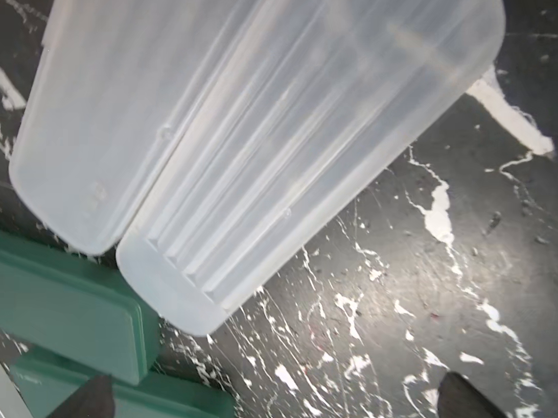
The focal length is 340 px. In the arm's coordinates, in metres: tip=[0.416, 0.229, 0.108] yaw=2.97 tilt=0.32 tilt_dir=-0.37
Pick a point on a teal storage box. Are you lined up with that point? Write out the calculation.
Teal storage box: at (48, 296)
Going straight down, the gripper lands at: (336, 228)
Offset right in the picture ~ -0.178 m
Offset up in the picture ~ -0.062 m
Picture right, in the arm's axes = (cos(yaw), sin(yaw)) = (cos(2.97), sin(2.97)) = (-0.985, 0.171)
Picture up, in the arm's axes = (-sin(yaw), cos(yaw)) = (-0.171, -0.985)
Move = offset right * picture right + offset up * picture up = -0.178 * (-0.985, 0.171) + (-0.062) * (-0.171, -0.985) = (0.186, 0.031) m
Goal = tip + move = (0.416, 0.229) + (0.186, 0.031) = (0.602, 0.260) m
Length of the move = sqrt(0.186**2 + 0.031**2) = 0.189 m
Lined up (within 0.02 m)? 0.189 >= 0.02, so no
